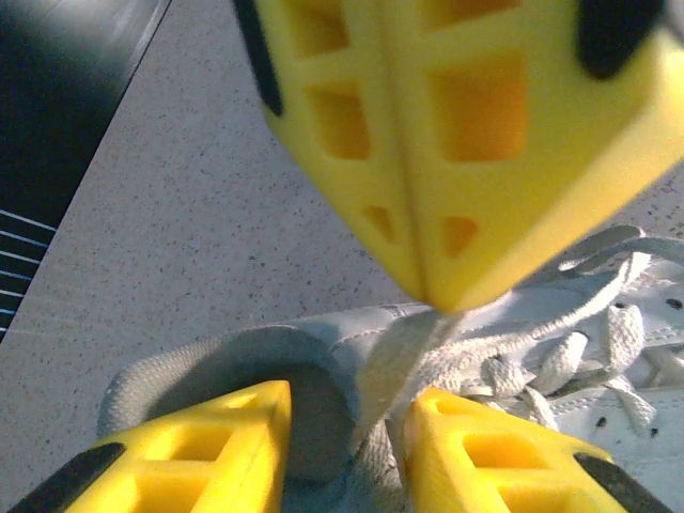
depth of the point at <609, 342> ... 4.2 in
depth of the point at <571, 440> ... 2.6 in
measured depth of the point at <655, 488> ... 4.5 in
closer to viewer the point at <337, 327> vs the point at <508, 242> ... The point at <508, 242>
the point at <80, 276> camera depth ... 15.0 in
